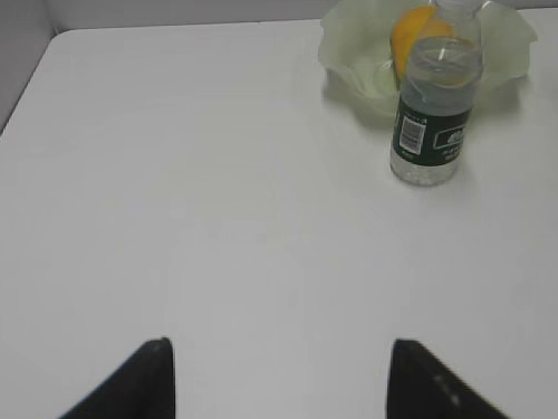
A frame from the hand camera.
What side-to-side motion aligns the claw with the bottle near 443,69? Looks like 12.4 centimetres right.
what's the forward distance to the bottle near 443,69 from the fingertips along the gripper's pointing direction It's 32.1 centimetres.
